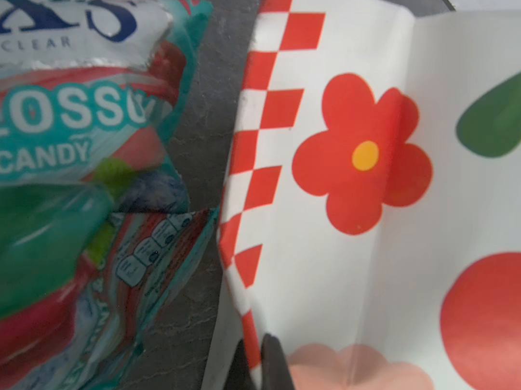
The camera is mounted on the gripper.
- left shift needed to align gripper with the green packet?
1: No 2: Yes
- 2
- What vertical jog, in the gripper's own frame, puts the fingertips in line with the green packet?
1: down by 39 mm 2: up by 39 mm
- 2
